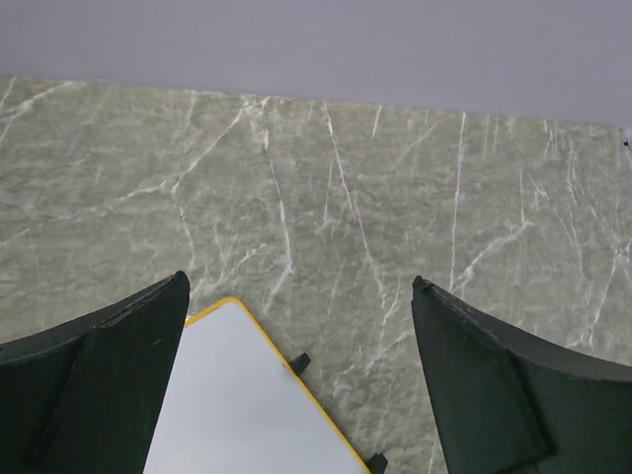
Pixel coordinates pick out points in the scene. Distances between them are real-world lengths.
line length the point at <353, 39> to the point at <496, 435>:
0.504 m
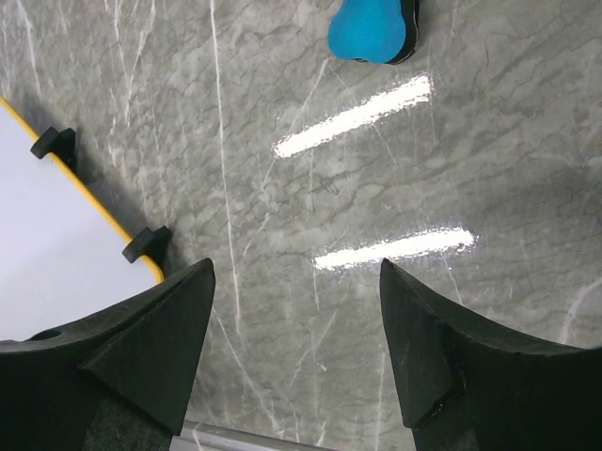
line length the point at <416, 402> to the point at <334, 345>:
0.165 m
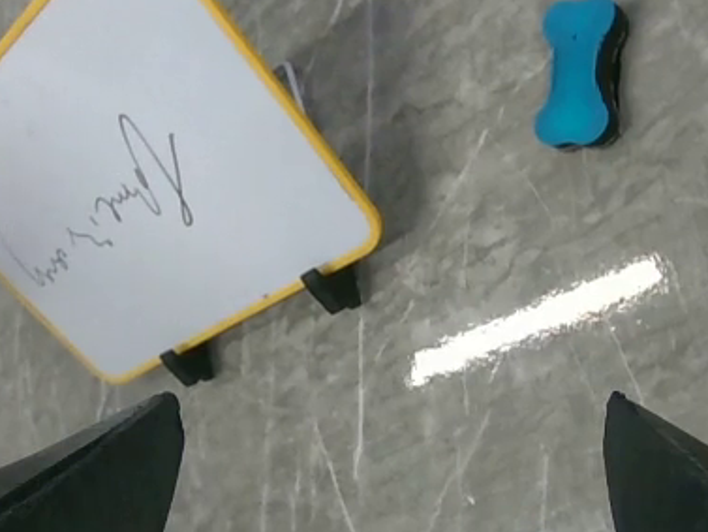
line length the point at <216, 427> to the point at <316, 403>:
0.101 m
